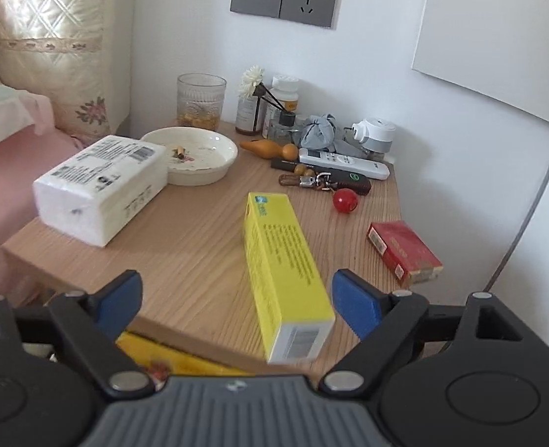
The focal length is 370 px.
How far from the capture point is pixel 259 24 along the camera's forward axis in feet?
1.788

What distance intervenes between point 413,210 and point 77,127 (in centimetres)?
64.0

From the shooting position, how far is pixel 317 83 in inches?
22.87

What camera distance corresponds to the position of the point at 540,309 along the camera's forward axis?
19.30 inches

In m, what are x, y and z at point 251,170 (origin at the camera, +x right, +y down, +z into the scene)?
(-0.032, -0.074, 0.507)

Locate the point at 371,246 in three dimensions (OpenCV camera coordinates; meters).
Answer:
(0.110, 0.027, 0.408)

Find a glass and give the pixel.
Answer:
(201, 102)

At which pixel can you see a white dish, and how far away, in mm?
[195, 154], 496 mm

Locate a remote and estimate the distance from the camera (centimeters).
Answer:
(344, 166), 53.1 centimeters

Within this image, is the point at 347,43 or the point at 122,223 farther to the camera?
the point at 347,43

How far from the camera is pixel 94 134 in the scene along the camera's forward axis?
59.2cm

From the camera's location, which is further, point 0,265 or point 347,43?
point 347,43

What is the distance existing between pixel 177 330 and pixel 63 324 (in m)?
0.215

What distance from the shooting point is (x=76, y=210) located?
30.3 centimetres

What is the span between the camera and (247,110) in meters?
0.584

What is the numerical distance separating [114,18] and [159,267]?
0.458 metres

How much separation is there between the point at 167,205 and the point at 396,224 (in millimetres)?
264

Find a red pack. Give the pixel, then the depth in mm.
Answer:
(404, 247), 378 mm

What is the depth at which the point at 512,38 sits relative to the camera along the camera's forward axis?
0.435 metres

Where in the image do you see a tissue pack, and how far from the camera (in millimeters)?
[101,188], 302 millimeters

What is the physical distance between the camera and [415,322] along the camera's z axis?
8.0 cm

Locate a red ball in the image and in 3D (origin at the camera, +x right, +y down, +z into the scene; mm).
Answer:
(344, 201), at (86, -26, 445)

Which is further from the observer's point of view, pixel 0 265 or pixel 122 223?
pixel 0 265
